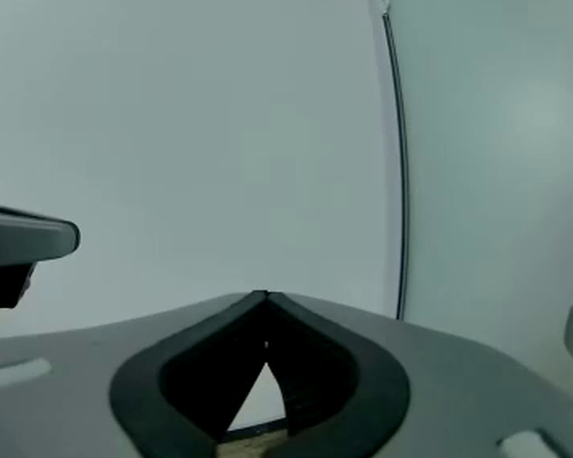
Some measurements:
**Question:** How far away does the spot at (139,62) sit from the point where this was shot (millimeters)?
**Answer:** About 513 mm.

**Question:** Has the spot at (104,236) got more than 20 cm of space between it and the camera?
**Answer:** Yes.

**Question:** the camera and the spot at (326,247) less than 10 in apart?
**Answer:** No.

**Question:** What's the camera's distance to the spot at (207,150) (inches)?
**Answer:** About 24.0 in.

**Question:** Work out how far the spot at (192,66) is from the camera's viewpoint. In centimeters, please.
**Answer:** About 56.5 cm.

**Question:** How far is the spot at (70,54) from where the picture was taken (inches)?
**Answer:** About 17.2 in.

